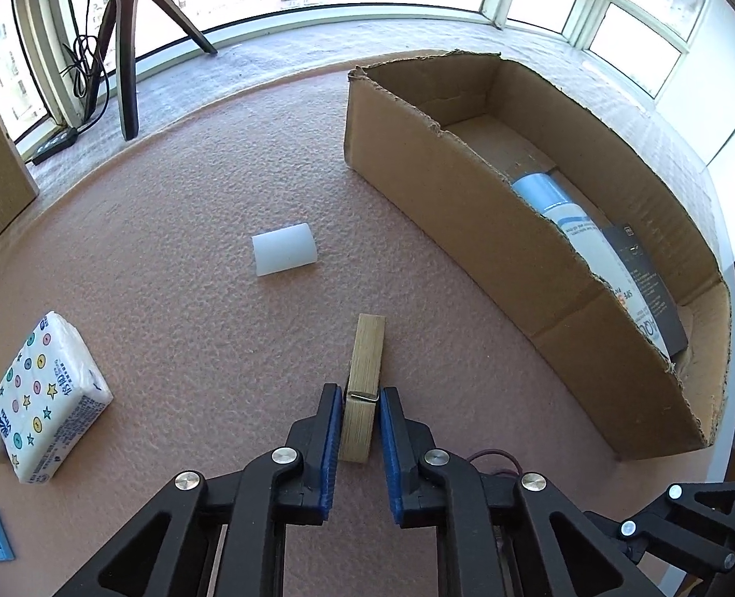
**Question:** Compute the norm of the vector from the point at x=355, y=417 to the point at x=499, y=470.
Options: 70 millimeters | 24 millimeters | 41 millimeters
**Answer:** 70 millimeters

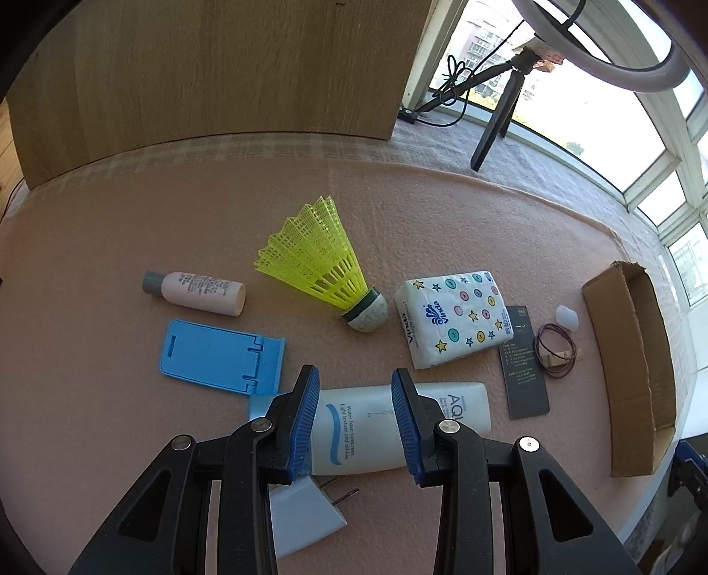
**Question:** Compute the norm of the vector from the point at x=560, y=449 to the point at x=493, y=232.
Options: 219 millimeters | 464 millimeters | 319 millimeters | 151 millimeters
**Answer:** 219 millimeters

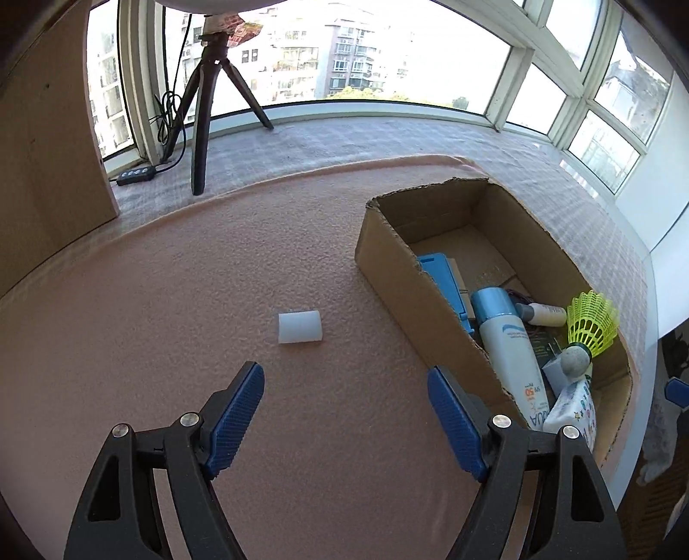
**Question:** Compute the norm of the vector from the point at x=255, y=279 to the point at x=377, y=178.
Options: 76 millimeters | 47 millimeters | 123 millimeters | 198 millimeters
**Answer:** 198 millimeters

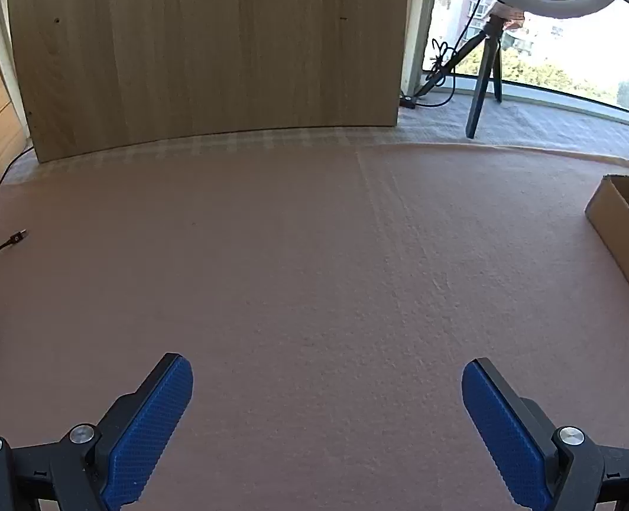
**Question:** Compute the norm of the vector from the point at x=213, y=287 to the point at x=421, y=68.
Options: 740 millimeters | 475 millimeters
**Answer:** 475 millimeters

